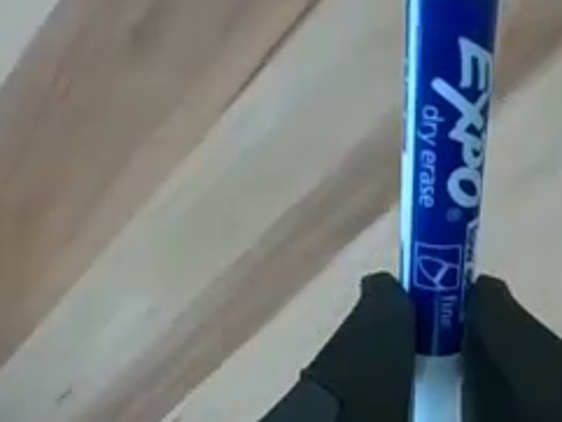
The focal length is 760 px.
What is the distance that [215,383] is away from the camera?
210 millimetres

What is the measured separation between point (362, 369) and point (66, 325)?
152 millimetres

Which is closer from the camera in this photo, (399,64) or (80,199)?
(399,64)

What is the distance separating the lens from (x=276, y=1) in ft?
0.52

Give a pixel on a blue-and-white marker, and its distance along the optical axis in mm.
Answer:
[446,68], 88 mm

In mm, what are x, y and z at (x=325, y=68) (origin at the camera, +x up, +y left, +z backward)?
(31, -10, -162)

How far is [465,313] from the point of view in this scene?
0.09 metres

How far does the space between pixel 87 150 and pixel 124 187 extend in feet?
0.04

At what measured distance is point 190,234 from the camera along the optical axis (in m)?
0.19

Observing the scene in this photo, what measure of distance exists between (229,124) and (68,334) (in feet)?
0.26

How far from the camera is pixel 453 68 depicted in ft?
0.29

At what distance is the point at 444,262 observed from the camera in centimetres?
9.5

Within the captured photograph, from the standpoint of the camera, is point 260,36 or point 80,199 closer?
point 260,36

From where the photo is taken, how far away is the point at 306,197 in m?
0.18

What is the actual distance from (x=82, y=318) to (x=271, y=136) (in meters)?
0.08

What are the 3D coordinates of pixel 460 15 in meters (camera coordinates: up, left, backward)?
(0.023, -0.021, -0.085)

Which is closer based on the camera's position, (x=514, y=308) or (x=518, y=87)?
(x=514, y=308)

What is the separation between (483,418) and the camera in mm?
82
